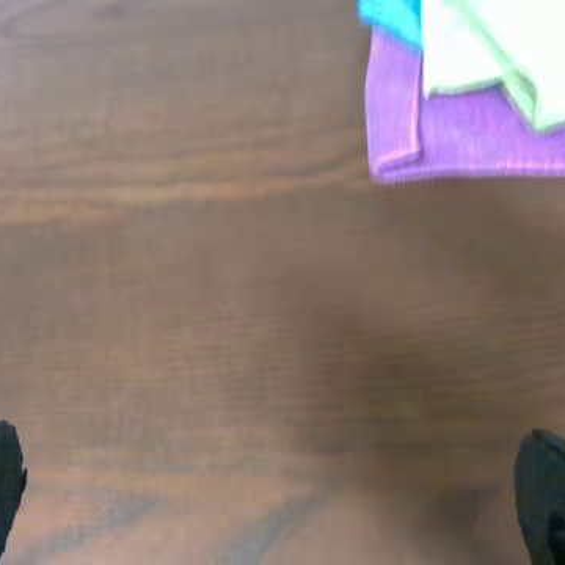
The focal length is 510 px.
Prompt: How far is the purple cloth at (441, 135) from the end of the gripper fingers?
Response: ~11.4 in

